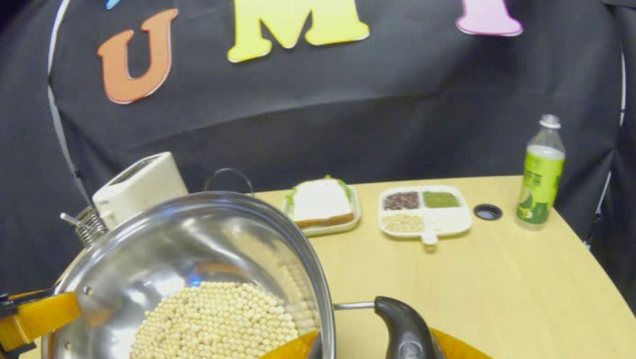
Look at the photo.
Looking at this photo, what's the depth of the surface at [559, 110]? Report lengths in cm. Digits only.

56.3

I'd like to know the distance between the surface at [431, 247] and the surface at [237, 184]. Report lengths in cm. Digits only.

61.2

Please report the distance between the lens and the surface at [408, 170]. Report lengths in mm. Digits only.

755

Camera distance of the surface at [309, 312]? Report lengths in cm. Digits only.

16.0

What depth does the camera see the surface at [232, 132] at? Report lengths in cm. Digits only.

78.0

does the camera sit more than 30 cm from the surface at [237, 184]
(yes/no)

yes

